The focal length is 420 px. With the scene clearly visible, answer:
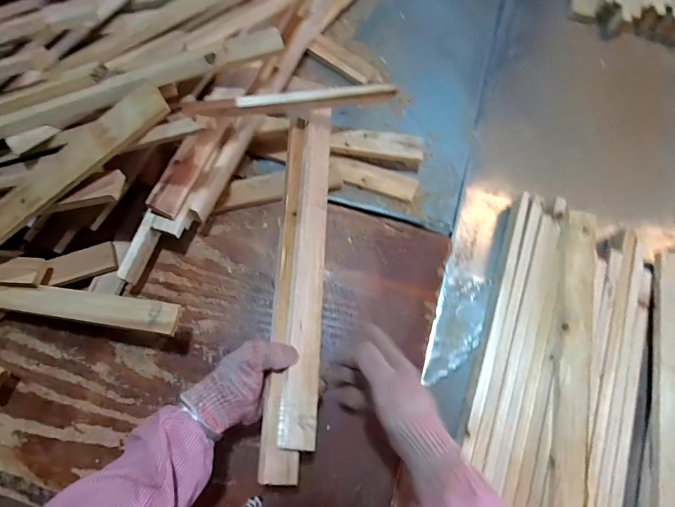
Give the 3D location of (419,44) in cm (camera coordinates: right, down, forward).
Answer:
(14.6, -37.8, 77.1)

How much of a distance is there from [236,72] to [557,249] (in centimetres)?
53.3

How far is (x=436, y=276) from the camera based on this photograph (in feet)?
2.123

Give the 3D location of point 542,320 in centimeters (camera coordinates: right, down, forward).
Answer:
(27.7, 9.2, 59.6)

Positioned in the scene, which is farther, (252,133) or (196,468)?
(252,133)

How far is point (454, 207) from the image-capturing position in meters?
0.686

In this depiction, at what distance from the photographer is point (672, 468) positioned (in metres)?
0.571

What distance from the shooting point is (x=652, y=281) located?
0.636 meters

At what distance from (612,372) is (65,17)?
0.898 metres

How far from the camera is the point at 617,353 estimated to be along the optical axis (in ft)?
1.955

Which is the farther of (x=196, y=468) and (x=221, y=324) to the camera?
(x=221, y=324)

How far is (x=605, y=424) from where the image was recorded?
1.850 ft

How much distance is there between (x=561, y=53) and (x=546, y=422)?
0.646 metres

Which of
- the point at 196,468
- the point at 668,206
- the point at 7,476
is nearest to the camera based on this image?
the point at 196,468

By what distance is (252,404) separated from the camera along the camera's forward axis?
456 millimetres

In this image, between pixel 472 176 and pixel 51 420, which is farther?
pixel 472 176

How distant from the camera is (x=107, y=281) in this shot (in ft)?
1.876

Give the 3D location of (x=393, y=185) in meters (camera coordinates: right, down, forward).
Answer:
(0.088, -0.109, 0.678)

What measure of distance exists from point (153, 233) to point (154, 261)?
55 millimetres

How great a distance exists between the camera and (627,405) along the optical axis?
58.1 centimetres

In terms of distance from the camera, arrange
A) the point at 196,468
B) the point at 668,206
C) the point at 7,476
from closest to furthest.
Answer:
1. the point at 196,468
2. the point at 7,476
3. the point at 668,206

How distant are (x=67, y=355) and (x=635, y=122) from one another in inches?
39.72

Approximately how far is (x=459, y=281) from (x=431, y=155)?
0.219 meters
